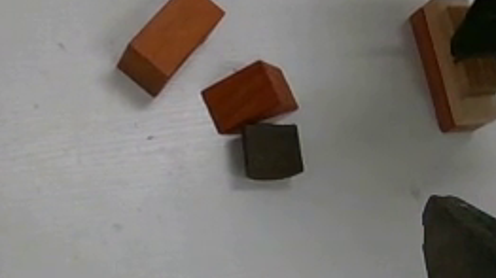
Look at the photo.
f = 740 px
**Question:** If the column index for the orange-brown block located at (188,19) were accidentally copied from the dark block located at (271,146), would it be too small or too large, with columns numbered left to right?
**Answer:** Too large

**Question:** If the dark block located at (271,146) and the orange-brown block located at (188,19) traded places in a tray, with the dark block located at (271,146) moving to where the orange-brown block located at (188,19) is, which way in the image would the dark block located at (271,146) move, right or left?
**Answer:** Left

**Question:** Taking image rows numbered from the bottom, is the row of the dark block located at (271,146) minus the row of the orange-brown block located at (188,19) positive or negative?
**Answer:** Negative

